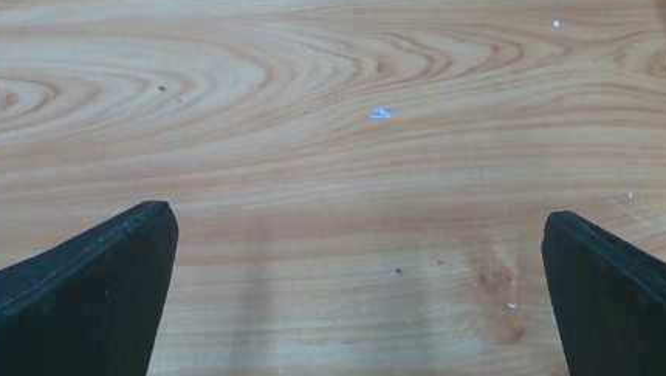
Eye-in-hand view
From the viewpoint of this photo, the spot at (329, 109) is 252 millimetres away.
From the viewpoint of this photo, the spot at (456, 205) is 231 millimetres away.
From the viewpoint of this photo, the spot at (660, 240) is 220 millimetres away.
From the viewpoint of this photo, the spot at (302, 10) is 274 millimetres away.
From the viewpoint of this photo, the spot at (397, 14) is 270 millimetres away.
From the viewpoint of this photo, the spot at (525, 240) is 223 millimetres away.
